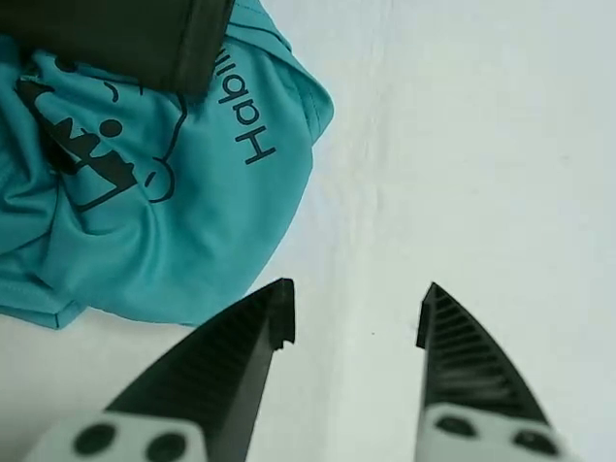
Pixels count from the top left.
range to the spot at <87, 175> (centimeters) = 21.6
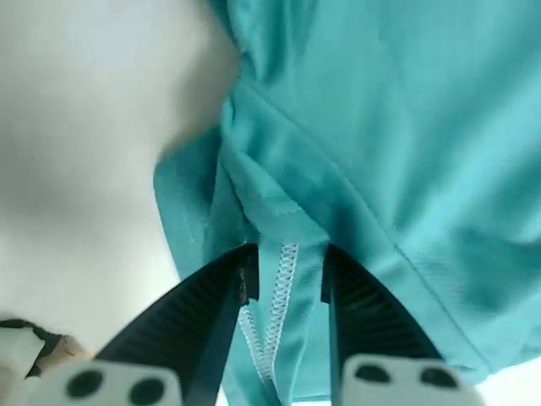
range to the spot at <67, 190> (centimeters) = 12.6
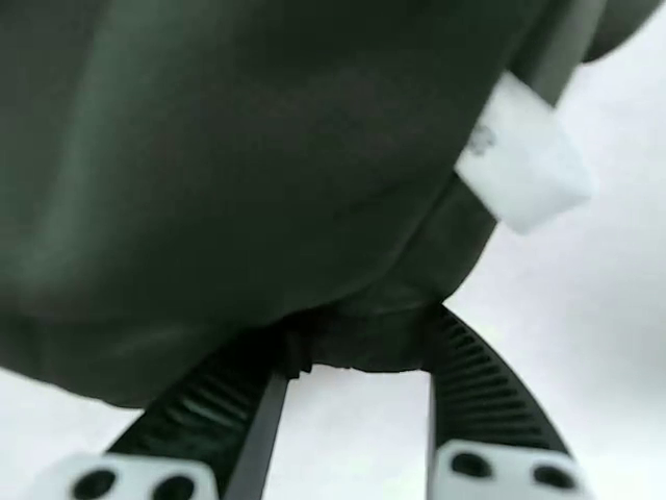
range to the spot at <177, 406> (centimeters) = 9.0
